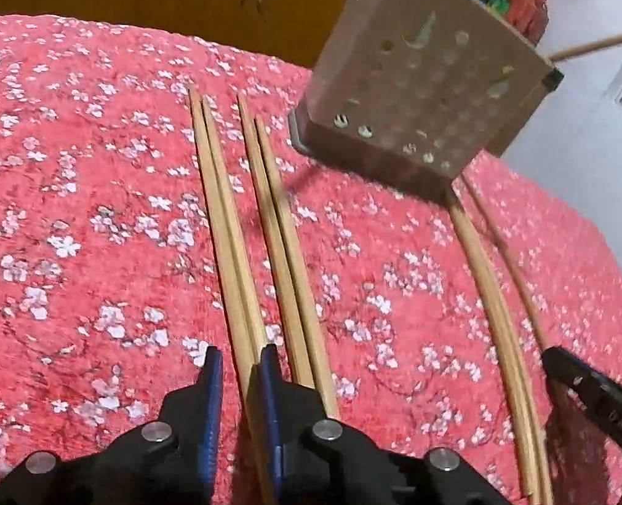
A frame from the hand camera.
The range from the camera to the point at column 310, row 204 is 210 mm.
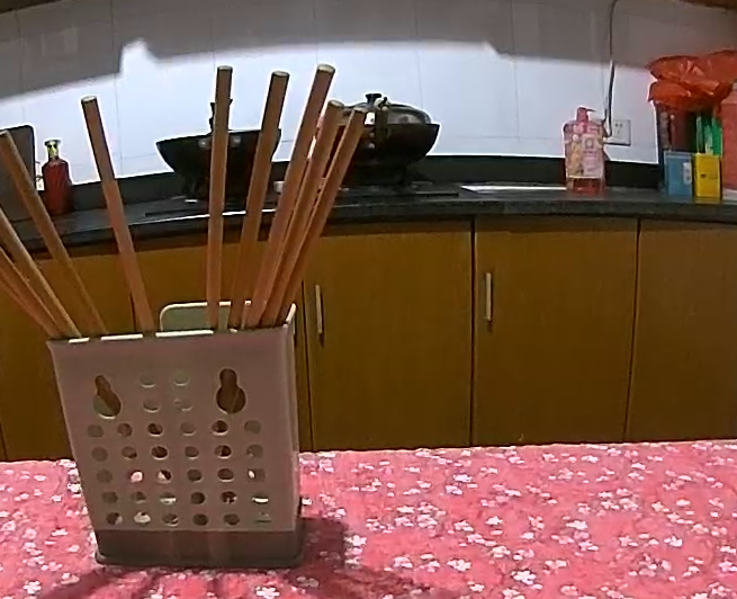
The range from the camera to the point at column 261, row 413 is 356 mm.
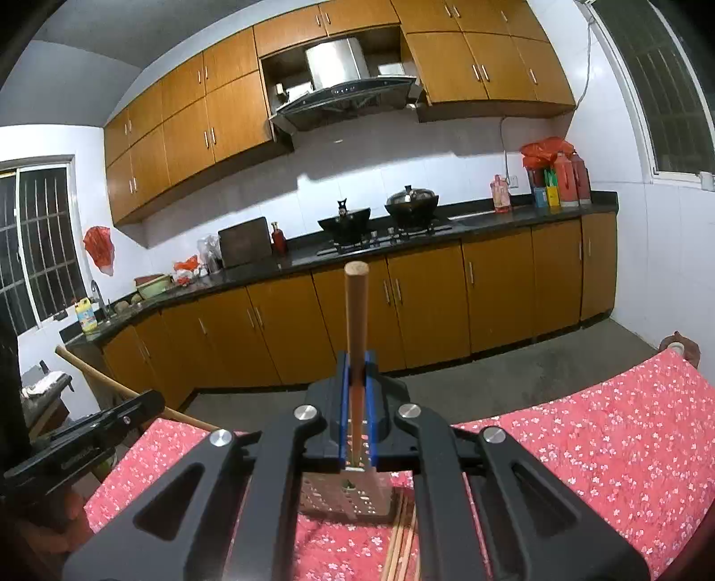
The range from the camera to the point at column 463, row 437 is 71 mm.
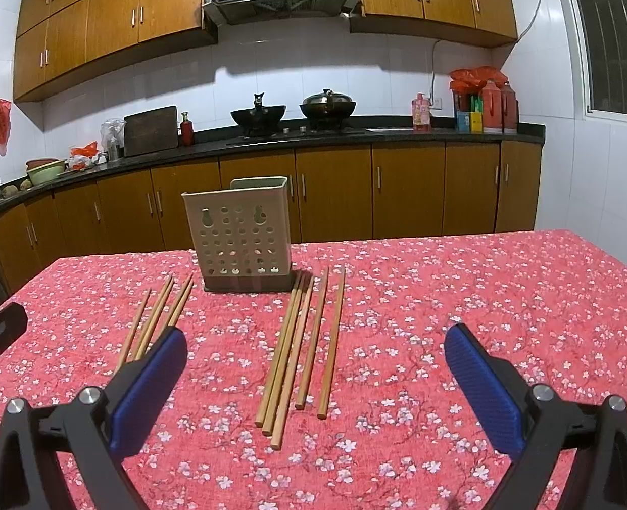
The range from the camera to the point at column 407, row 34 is 1646 mm.
